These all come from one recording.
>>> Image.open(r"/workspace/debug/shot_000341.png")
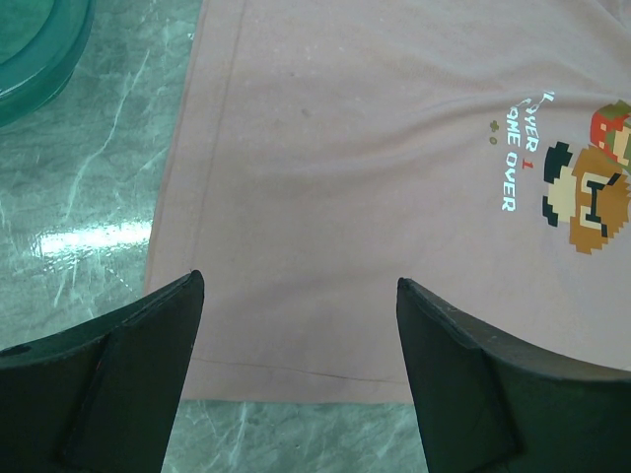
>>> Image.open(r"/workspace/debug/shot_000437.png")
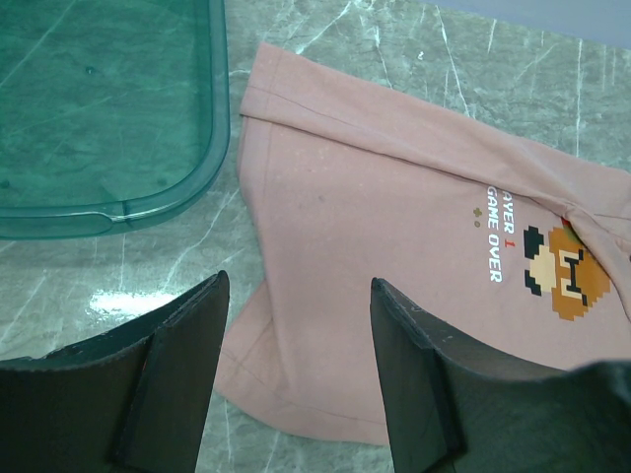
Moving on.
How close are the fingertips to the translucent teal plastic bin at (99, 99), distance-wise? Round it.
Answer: Close to 33 cm.
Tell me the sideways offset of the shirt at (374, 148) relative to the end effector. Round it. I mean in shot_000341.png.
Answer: Something like 5 cm to the right.
